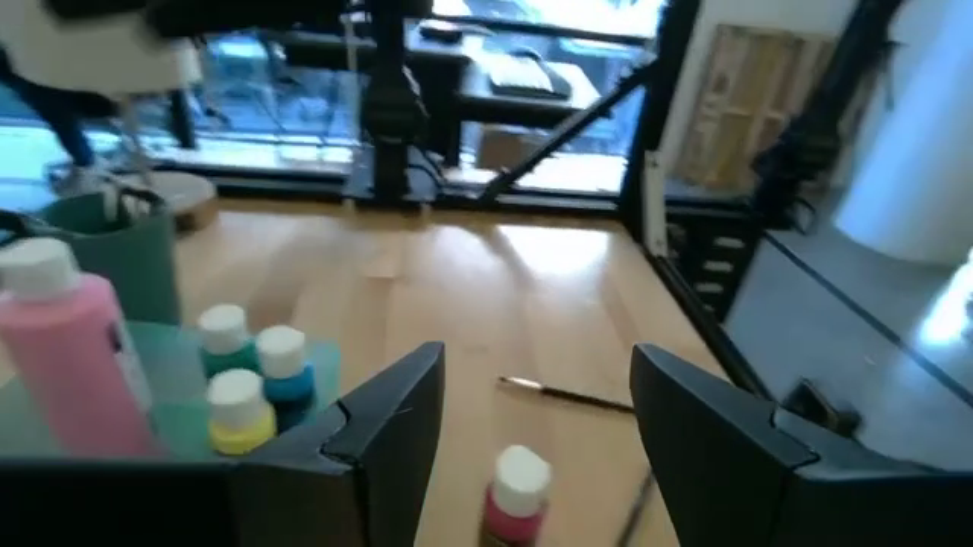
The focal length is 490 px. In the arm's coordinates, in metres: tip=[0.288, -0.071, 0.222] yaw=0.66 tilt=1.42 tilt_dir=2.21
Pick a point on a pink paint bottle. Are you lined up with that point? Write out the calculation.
Pink paint bottle: pixel (514, 506)
Where the gripper would land, going straight down: below the image
Error right in the image ≈ 0.021 m
Error up in the image ≈ 0.069 m
Image right, in the arm's axes = (cos(yaw), sin(yaw)) = (cos(0.66), sin(0.66)) = (0.790, 0.613)
Image up, in the arm's axes = (-sin(yaw), cos(yaw)) = (-0.613, 0.790)
Move = error right × image right + error up × image up = 0.021 × (0.790, 0.613) + 0.069 × (-0.613, 0.790) = (-0.026, 0.067) m
Target = tip + move = (0.288, -0.071) + (-0.026, 0.067) = (0.262, -0.004) m
Length of the move = √((-0.026)² + 0.067²) = 0.072 m
Lined up (within 0.02 m)? 0.072 ≥ 0.02, so no
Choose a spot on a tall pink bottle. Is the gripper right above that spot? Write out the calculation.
Tall pink bottle: pixel (66, 339)
Where the gripper would land, going straight down: below the image
Error right in the image ≈ -0.215 m
Error up in the image ≈ 0.115 m
Image right, in the arm's axes = (cos(yaw), sin(yaw)) = (cos(0.66), sin(0.66)) = (0.790, 0.613)
Image up, in the arm's axes = (-sin(yaw), cos(yaw)) = (-0.613, 0.790)
Move = error right × image right + error up × image up = -0.215 × (0.790, 0.613) + 0.115 × (-0.613, 0.790) = (-0.240, -0.041) m
Target = tip + move = (0.288, -0.071) + (-0.240, -0.041) = (0.048, -0.112) m
Length of the move = √((-0.240)² + (-0.041)²) = 0.243 m
Lined up (within 0.02 m)? 0.243 ≥ 0.02, so no
